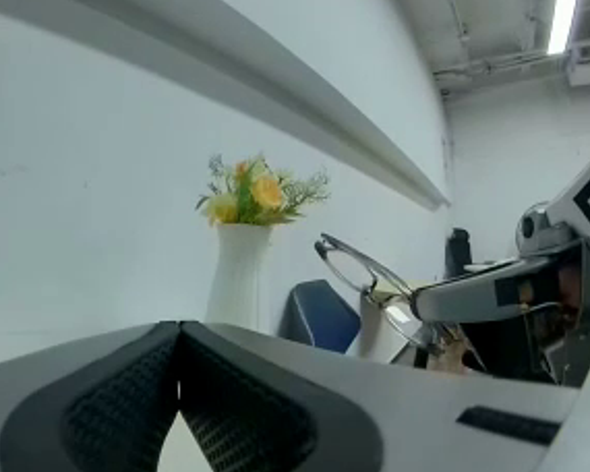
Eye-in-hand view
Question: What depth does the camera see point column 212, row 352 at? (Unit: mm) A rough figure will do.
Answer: Point column 212, row 352 sits about 96 mm away.

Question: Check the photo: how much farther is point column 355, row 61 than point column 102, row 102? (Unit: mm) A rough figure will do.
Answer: Point column 355, row 61 sits 768 mm further back.

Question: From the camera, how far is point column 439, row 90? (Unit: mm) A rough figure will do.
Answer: I'd say 4301 mm.

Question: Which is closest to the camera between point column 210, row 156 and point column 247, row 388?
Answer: Going with point column 247, row 388.

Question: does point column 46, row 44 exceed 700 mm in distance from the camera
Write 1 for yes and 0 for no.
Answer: 0

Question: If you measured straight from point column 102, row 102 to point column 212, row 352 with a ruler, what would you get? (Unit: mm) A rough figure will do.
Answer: Around 606 mm.

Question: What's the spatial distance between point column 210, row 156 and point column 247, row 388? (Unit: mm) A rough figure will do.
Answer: Close to 760 mm.

